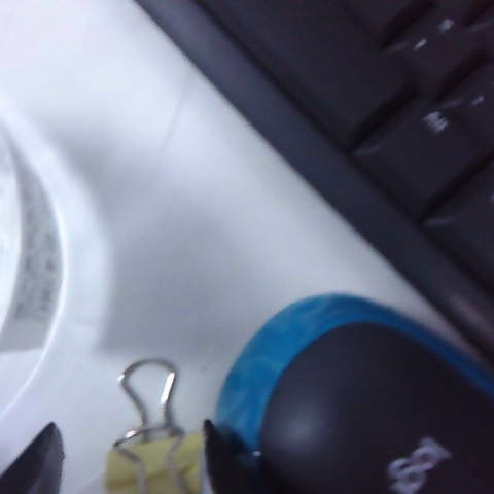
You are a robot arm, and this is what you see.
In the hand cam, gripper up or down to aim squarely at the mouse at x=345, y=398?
Up.

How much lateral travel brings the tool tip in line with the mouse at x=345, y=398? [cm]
4.1cm right.

